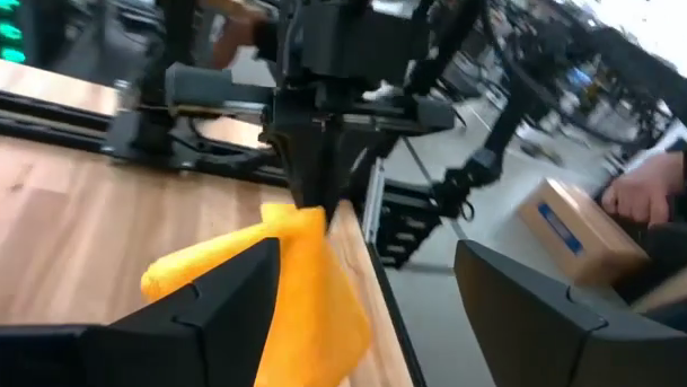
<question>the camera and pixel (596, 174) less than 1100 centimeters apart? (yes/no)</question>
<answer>yes</answer>
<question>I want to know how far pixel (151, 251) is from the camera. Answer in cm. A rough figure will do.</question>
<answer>about 46 centimeters</answer>
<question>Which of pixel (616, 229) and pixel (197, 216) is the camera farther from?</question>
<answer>pixel (616, 229)</answer>
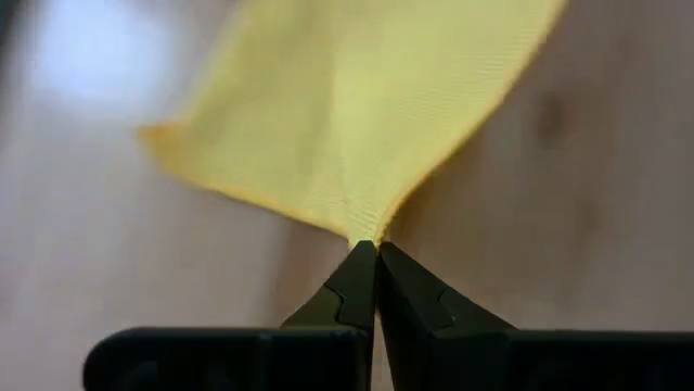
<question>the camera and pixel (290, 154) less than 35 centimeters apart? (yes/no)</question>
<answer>yes</answer>
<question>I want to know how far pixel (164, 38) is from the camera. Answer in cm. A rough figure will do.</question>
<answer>about 29 centimeters</answer>
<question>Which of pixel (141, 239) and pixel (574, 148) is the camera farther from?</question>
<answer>pixel (141, 239)</answer>
